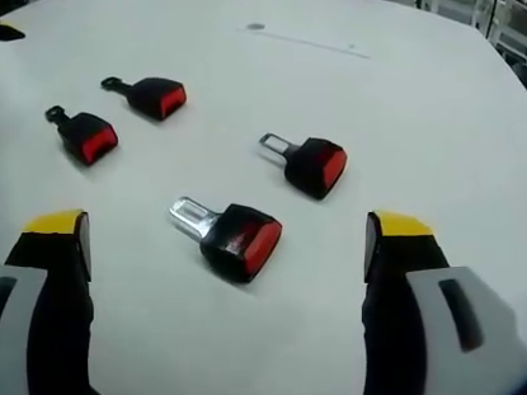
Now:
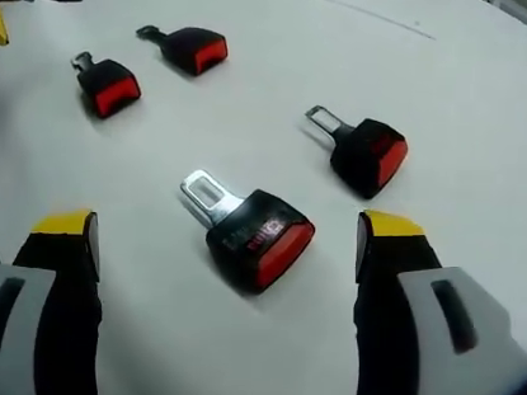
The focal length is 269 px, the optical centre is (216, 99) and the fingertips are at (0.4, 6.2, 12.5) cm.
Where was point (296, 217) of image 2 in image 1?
[266, 219]
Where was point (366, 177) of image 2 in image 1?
[316, 183]
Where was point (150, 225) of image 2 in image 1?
[150, 246]
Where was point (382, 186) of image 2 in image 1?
[330, 188]
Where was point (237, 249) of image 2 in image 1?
[225, 248]
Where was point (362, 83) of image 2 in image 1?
[304, 108]
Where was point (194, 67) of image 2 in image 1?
[160, 113]
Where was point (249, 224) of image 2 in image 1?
[232, 229]
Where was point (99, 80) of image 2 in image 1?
[81, 132]
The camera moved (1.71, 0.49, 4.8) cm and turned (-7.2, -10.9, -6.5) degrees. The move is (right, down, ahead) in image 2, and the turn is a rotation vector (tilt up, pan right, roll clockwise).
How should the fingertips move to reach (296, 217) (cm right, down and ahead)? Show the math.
Match in image 1: (266, 219)
Lens distortion: significant, but it mostly cancels in the depth
Corrected for the turn = (266, 219) rotated by (7.2, 10.9, 6.5) degrees = (305, 193)
Shift in y = 193 - 217 = -24 px
Pixels from centre = 193 - 99 = 94 px
Depth = (focal length · move down - pixels from centre · move ahead) / shift = (269 · 0.49 - 94 · 4.8) / (-24) = (131.81 - 451.2) / (-24) = -319.39 / (-24) = 13.3 cm
Right of the camera ≈ 4.4 cm
Down from the camera ≈ 6.5 cm
From the fingertips = (right, down, depth) - fingertips = (4.4, 6.5, 13.3) - (0.4, 6.2, 12.5) = (4.0, 0.3, 0.8) cm
Between the fingers? maybe
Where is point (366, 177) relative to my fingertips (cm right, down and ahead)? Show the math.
Match in image 1: (316, 183)
Lens distortion: too large to triangulate
Depth ≈ 15.8 cm
Right of the camera ≈ 10.3 cm
Down from the camera ≈ 5.4 cm
From the fingertips = (right, down, depth) - fingertips = (10.3, 5.4, 15.8) - (0.4, 6.2, 12.5) = (9.9, -0.8, 3.3) cm
Between the fingers? no
